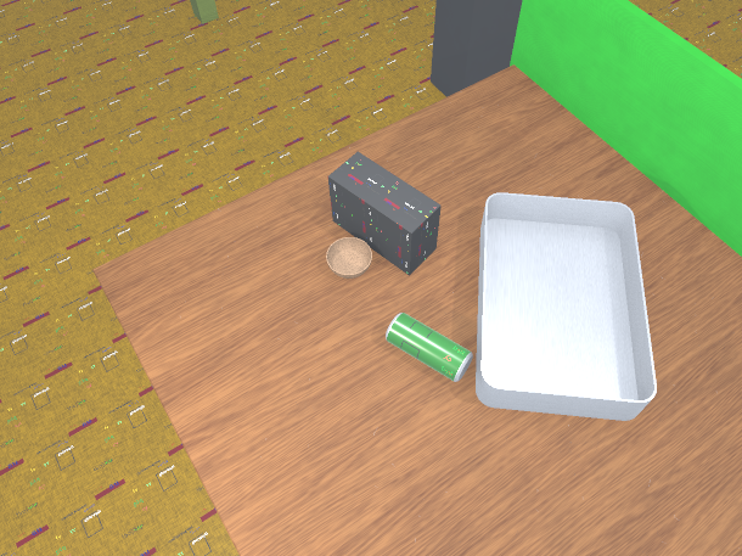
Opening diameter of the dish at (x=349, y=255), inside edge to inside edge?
about 3.0 in
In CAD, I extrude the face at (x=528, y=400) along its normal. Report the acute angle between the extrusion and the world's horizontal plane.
about 0 deg
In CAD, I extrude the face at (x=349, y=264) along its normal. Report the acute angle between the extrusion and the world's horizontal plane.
about 90 deg
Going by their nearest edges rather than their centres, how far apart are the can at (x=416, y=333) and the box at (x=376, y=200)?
about 3.6 in
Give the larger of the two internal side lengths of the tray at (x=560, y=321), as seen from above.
about 14.2 in
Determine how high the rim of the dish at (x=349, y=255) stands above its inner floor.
about 0.9 in
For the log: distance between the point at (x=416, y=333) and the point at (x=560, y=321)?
about 9.9 in
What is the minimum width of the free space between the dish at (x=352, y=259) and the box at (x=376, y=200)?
about 0.4 in
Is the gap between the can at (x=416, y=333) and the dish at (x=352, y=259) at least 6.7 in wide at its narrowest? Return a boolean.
false
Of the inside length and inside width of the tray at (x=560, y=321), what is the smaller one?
about 9.7 in
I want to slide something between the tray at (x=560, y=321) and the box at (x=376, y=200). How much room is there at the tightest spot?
about 3.1 in
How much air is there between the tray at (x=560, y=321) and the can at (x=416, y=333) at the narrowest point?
about 0.3 in
